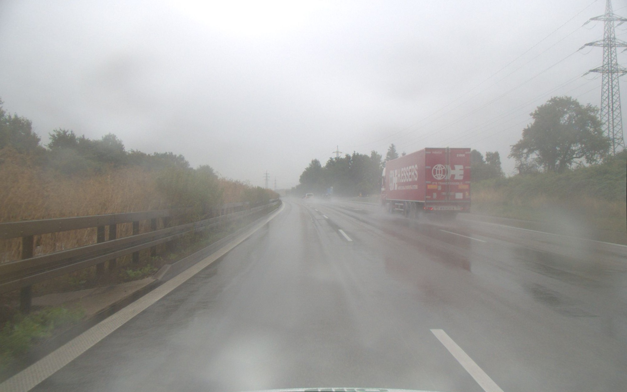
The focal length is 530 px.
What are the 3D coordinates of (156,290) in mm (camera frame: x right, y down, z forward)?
(-2620, 1498, 8509)

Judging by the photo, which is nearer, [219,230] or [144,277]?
[144,277]

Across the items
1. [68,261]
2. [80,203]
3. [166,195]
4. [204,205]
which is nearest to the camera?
[68,261]

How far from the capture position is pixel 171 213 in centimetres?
1326

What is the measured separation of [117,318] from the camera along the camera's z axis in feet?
21.4

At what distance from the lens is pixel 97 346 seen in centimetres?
537

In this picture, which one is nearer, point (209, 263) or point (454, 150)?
point (209, 263)

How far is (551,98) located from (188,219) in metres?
74.8

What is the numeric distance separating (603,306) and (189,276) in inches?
273

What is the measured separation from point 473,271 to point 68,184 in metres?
23.6

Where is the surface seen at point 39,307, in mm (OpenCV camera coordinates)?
(-3170, 1244, 5977)

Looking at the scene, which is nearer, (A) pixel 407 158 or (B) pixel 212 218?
(B) pixel 212 218

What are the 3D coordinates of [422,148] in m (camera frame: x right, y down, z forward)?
(5.63, -2.28, 28.70)

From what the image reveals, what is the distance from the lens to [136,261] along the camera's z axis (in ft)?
36.6

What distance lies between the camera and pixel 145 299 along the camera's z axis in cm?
777

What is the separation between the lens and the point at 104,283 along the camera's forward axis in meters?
9.03

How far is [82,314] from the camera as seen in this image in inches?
255

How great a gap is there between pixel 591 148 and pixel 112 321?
7689 centimetres

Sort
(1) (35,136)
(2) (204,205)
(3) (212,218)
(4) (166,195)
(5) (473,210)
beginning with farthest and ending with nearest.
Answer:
(1) (35,136)
(5) (473,210)
(3) (212,218)
(2) (204,205)
(4) (166,195)

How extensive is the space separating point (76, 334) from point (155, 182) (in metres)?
8.04

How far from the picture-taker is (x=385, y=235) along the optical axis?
94.7ft

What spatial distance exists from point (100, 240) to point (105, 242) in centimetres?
22

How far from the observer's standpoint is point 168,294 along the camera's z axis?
8.20 m
